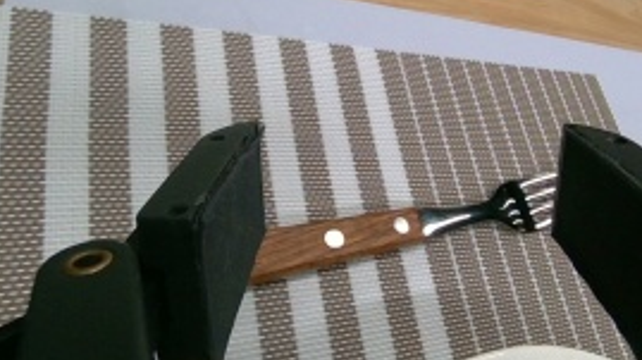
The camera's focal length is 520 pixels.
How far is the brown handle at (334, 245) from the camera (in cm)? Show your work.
Real span ≈ 1.3 cm
Edge pixels: (328, 221), (338, 261)
Span in the image = √((338 − 328)² + (261 − 221)²) = 41 px
Distance = focal length × real span ÷ span in the image = 520 × 1.3 ÷ 41 = 16.5 cm
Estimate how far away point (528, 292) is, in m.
0.211
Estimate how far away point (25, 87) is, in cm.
16.0
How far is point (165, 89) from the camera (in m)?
0.180
